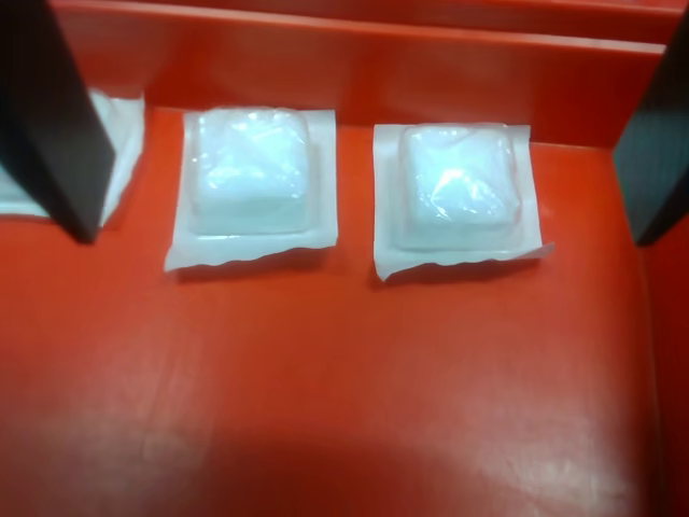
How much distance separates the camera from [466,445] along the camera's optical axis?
0.802 feet

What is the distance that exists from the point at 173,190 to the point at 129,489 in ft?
0.42

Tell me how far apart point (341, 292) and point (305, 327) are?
0.02 m

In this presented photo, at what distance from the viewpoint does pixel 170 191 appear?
296mm

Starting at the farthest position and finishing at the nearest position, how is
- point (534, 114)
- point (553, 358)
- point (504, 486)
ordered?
point (534, 114) → point (553, 358) → point (504, 486)

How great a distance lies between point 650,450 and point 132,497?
18.9cm

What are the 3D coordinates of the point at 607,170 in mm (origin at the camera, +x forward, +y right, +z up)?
(300, 119, 37)

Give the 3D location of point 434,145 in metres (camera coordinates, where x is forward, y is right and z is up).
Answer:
(0.271, 0.037, 0.044)

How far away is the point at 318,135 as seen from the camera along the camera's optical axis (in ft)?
0.99

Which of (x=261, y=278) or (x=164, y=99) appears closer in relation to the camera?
(x=261, y=278)

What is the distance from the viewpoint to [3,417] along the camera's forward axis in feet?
0.82

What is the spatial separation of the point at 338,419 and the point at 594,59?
6.75 inches

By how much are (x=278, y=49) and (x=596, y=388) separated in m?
0.19

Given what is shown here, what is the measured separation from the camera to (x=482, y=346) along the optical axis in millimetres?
262

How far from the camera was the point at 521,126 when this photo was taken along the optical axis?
0.30 meters

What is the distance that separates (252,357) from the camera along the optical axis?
260mm

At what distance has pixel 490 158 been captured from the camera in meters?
0.27

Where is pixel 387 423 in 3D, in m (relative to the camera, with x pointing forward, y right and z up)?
(0.248, 0.016, -0.065)

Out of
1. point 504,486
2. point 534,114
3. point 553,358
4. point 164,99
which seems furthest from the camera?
point 164,99

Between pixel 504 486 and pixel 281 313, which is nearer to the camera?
pixel 504 486

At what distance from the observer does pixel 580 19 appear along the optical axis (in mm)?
249

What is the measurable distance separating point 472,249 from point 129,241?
0.14 meters

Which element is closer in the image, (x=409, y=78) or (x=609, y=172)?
(x=409, y=78)
